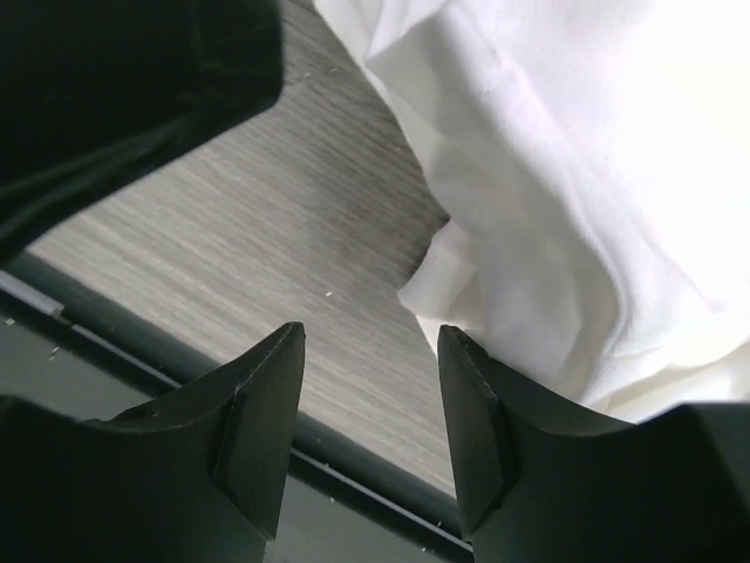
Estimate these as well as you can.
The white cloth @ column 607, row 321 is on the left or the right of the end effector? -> Right.
